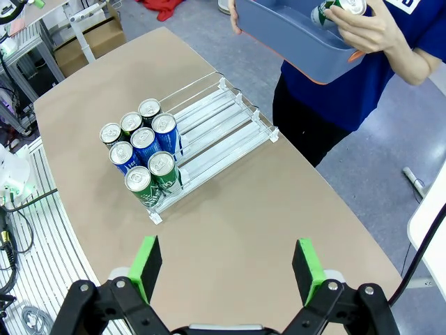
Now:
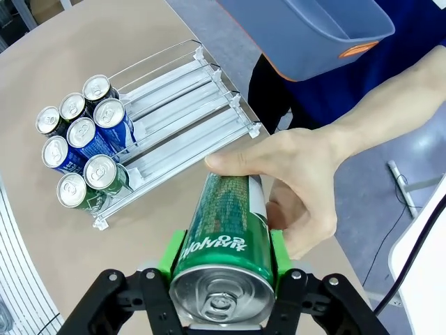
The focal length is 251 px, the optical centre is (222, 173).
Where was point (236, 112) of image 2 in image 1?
[257, 124]
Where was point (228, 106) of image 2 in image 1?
[250, 120]
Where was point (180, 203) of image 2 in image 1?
[221, 196]
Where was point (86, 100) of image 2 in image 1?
[142, 116]
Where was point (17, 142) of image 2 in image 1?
[73, 161]
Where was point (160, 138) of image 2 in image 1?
[200, 148]
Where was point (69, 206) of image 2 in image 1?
[136, 190]
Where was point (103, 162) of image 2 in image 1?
[163, 157]
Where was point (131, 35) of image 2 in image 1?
[165, 74]
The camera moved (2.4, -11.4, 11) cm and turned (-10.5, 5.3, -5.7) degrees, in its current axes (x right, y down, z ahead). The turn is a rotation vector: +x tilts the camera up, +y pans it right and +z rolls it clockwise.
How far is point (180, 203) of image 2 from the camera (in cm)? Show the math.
In image 1: (221, 196)
Lens distortion: small
Corrected for the turn = (221, 196) rotated by (10.5, -5.3, 5.7) degrees = (198, 149)
Disparity in y = 149 - 203 = -54 px
Pixels from centre = 149 - 173 = -24 px
Depth = (focal length * move down - pixels from centre * move ahead) / disparity = (251 * (-11.4) - (-24) * 11) / (-54) = (-2861.4 - (-264)) / (-54) = -2597.4 / (-54) = 48.1 cm
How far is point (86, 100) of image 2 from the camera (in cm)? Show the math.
In image 1: (142, 116)
Lens distortion: too large to triangulate
Depth ≈ 37.5 cm
